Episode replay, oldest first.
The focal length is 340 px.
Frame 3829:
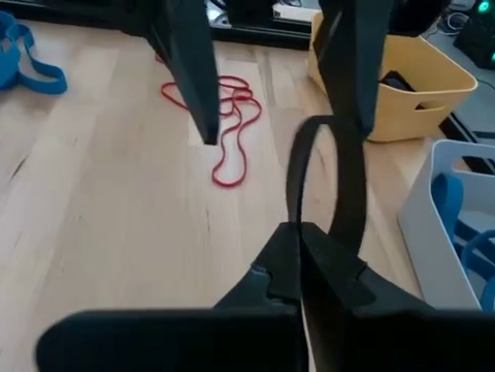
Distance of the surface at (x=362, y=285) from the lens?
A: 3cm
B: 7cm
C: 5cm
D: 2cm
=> B
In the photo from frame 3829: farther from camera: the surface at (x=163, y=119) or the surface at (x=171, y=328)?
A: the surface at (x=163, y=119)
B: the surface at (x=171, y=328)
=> A
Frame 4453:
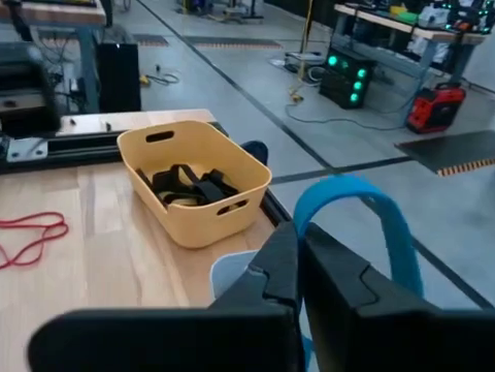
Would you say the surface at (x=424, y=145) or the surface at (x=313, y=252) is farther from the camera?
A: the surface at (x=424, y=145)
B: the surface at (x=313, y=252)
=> A
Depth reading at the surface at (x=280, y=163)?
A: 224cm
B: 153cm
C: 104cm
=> A
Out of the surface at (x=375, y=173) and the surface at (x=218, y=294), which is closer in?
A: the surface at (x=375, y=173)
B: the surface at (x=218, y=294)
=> B
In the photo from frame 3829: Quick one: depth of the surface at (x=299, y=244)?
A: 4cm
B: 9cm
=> B
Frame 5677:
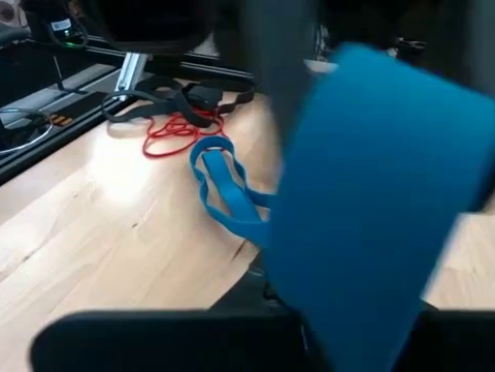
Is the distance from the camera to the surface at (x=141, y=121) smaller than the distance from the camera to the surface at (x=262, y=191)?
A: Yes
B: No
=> B
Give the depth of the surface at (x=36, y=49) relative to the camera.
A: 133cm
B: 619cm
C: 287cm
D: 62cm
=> D
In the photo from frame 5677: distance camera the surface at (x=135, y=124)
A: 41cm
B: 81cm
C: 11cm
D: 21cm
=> A
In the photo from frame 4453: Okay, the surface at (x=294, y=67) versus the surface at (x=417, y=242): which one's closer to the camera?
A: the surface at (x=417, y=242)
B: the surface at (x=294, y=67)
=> A
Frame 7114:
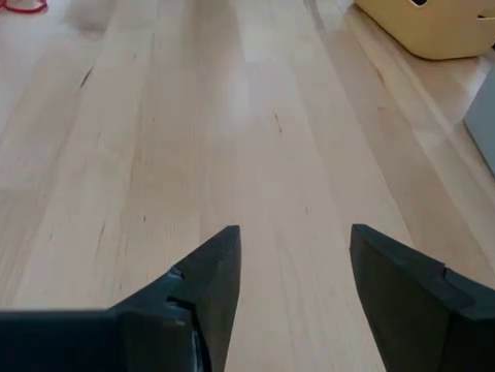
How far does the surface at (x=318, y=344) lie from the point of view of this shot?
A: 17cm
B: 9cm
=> A
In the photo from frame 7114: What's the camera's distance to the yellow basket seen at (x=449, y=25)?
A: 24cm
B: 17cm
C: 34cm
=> C
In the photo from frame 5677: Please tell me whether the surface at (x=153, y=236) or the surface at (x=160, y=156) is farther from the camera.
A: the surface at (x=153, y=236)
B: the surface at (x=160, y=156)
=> B
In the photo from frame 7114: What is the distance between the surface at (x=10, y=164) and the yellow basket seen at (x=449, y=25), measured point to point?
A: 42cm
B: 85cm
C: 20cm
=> A
